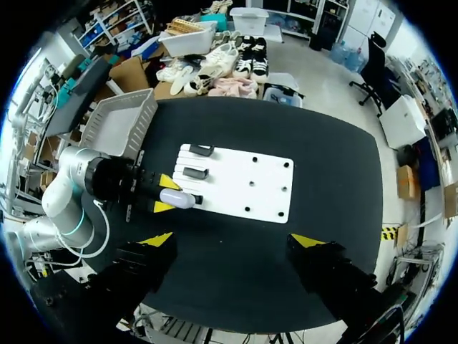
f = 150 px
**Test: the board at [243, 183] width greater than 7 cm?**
Yes

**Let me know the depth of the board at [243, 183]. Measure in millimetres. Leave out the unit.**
357

